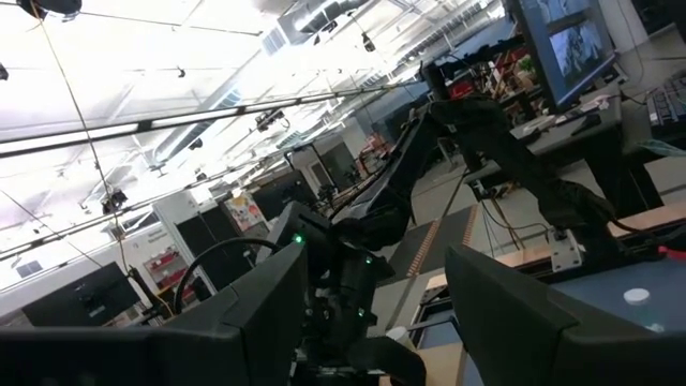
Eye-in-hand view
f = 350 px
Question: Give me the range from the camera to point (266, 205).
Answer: approximately 4.36 metres

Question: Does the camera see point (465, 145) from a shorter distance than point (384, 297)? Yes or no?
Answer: yes

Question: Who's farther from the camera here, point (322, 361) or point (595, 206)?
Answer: point (595, 206)

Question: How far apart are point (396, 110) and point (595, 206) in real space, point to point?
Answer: approximately 4.39 metres

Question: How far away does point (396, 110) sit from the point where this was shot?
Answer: approximately 4.80 metres

